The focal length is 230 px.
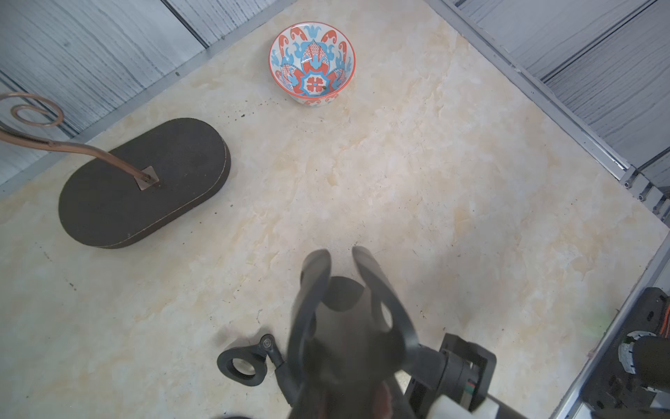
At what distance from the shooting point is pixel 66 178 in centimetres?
32.7

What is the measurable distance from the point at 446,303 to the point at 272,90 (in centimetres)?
39.9

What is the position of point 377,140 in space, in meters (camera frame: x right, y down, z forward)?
(0.055, -0.121, 0.370)

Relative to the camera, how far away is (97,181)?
1.021ft

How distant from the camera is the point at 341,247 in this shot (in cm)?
33.2

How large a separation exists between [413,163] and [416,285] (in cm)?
17.2

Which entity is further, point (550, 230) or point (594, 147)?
point (594, 147)

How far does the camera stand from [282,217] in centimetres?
33.5

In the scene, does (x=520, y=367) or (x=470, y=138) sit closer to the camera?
(x=520, y=367)

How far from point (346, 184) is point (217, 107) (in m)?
0.23

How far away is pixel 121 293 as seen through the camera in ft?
0.99

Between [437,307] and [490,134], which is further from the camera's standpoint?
[490,134]

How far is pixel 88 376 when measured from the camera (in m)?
0.28

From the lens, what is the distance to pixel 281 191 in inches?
13.51

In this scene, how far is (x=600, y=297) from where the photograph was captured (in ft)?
1.11

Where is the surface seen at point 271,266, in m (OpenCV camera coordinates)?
(-0.098, 0.057, 0.320)

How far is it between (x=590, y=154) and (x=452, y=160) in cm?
24.0
